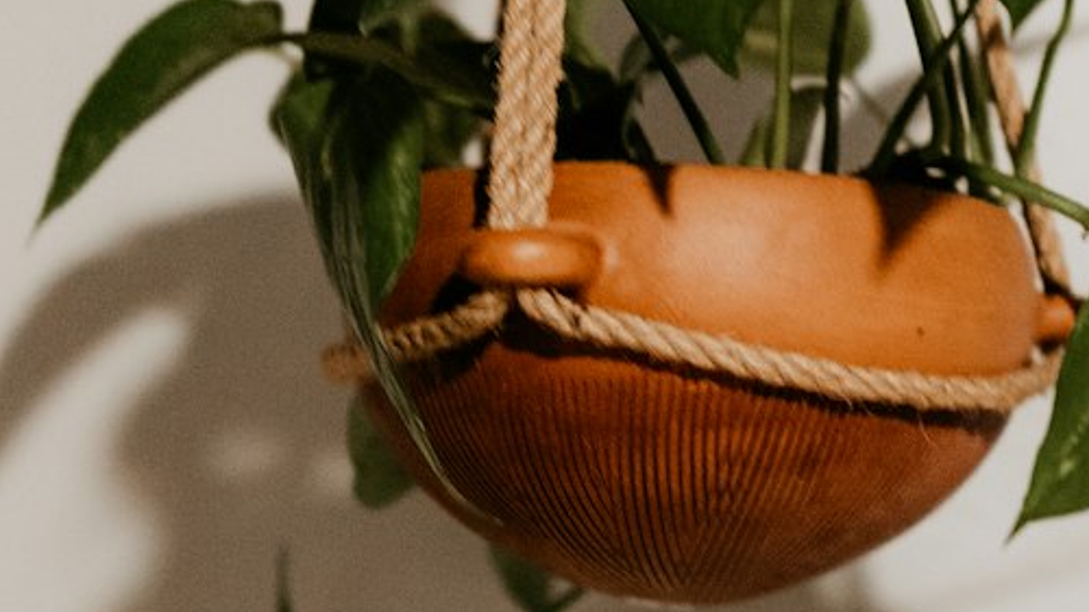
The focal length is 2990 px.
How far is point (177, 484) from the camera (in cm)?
106.1
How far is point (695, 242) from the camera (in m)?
0.74
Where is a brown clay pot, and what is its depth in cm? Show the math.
Position in the image: (702, 434)
Edge pixels: (377, 412), (1068, 321)
Size in pixels = √((1068 - 377)² + (412 - 321)²) = 697 px
Physical size ≈ 17.5 cm
Depth = focal length · physical size / size in pixels = 2990 · 17.5 / 697 = 75.1 cm
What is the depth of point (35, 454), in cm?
107.2
